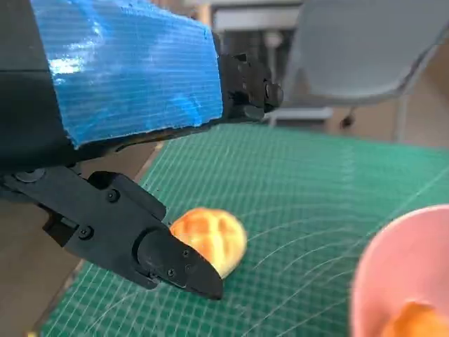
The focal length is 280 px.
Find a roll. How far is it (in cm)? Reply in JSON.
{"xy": [210, 240], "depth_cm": 25.1}
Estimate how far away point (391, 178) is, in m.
0.355
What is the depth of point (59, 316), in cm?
25.0
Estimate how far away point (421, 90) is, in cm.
171.2
